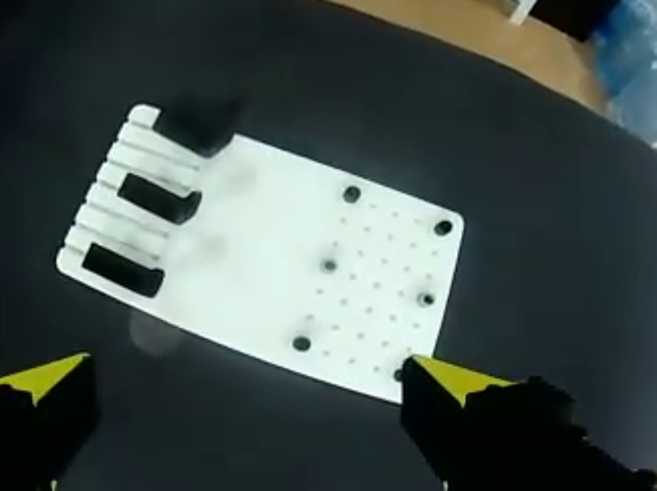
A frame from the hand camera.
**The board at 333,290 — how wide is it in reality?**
15.7 cm

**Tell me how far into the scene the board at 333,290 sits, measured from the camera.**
30.7 cm

